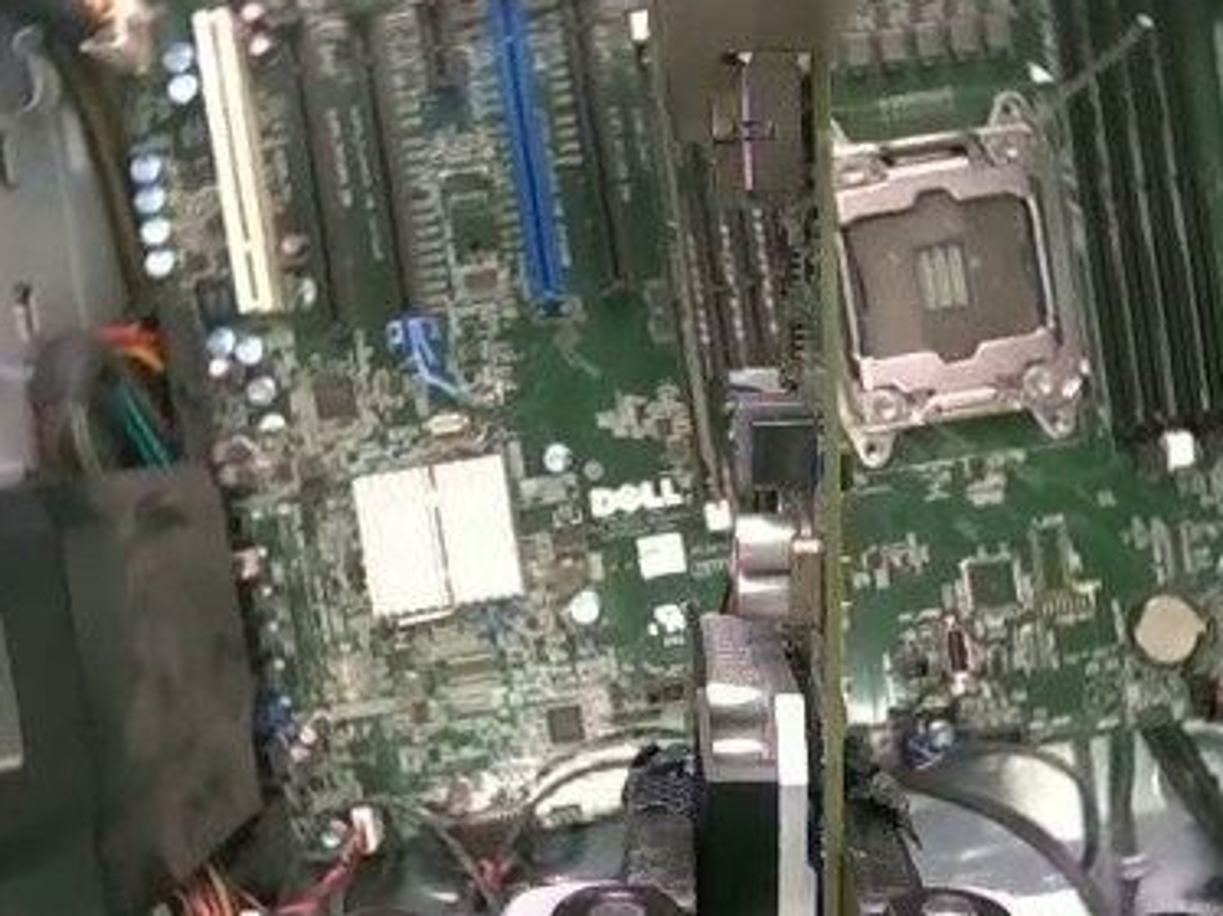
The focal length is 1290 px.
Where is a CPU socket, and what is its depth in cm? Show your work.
Pixel: (956, 279)
Edge pixels: (942, 136), (967, 417)
Apparent span = sqrt((967 - 942)**2 + (417 - 136)**2) = 282 px
True span ~ 8.3 cm
Distance from the camera = focal length * true span / apparent span = 1290 * 8.3 / 282 = 38.0 cm
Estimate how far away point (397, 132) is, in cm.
37.7
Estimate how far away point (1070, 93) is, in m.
0.382
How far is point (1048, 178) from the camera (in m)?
0.381
